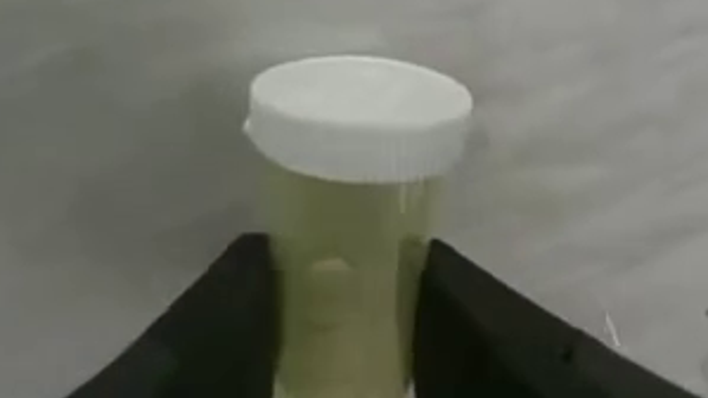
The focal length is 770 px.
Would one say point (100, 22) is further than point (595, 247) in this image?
No

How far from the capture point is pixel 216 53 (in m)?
0.098

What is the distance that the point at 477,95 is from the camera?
4.42 inches

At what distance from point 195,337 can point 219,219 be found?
0.120 ft

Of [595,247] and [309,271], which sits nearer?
[309,271]

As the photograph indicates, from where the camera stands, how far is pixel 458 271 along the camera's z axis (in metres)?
0.095

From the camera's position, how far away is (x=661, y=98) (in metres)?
0.123

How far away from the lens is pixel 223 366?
0.068 meters

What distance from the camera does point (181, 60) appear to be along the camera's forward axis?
0.096m

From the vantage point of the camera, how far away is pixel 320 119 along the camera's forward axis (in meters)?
0.085

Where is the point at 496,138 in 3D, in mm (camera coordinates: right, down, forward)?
(21, -9, 116)

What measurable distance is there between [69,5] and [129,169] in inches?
0.91

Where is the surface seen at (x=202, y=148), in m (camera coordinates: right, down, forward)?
(-0.021, -0.007, 0.103)

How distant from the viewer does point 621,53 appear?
0.383 feet

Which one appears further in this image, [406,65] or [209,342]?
[406,65]

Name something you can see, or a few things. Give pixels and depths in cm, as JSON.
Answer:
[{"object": "white cap", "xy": [361, 124], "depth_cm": 8.4}]

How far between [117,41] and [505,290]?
0.055 m
